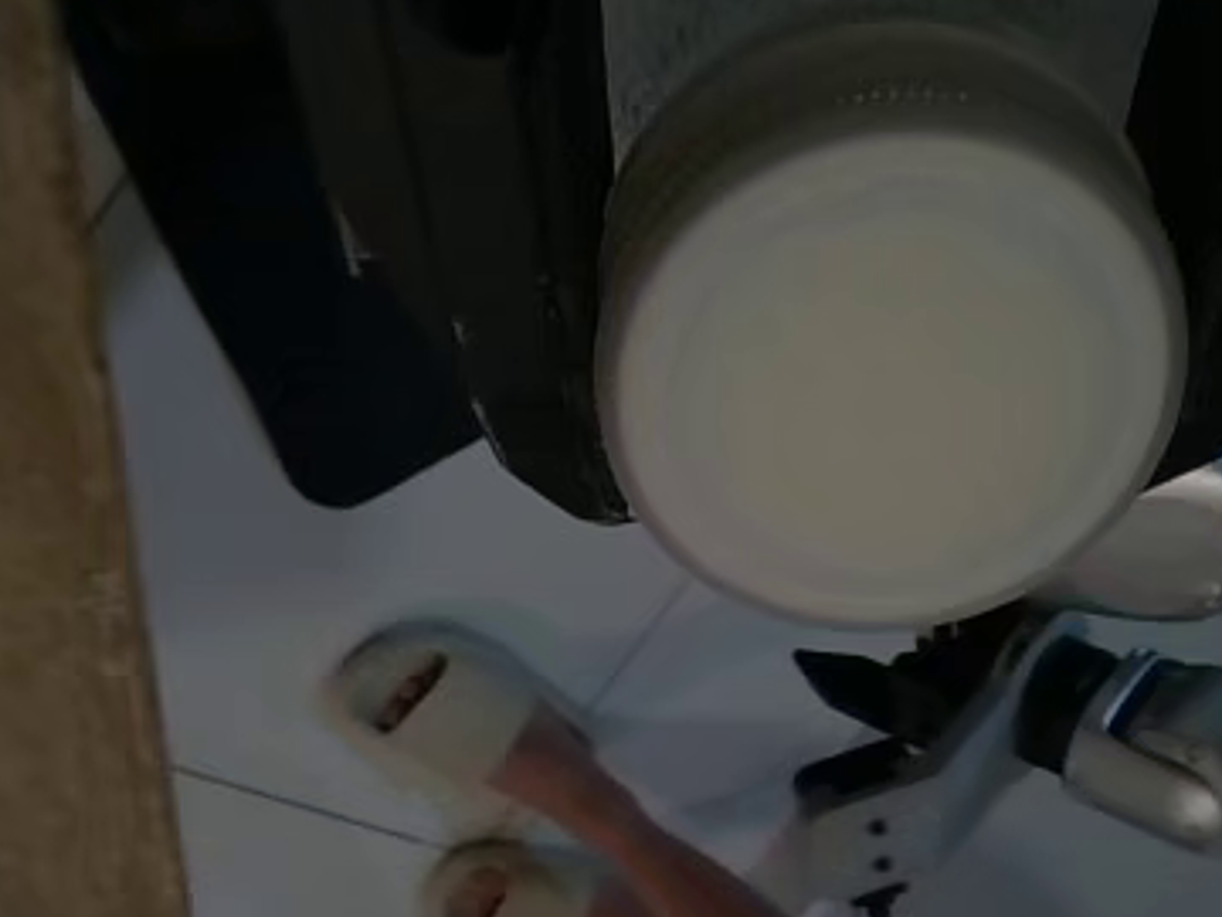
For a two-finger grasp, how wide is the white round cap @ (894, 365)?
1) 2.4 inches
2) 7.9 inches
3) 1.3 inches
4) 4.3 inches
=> 3
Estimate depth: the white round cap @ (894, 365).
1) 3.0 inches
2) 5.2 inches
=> 1
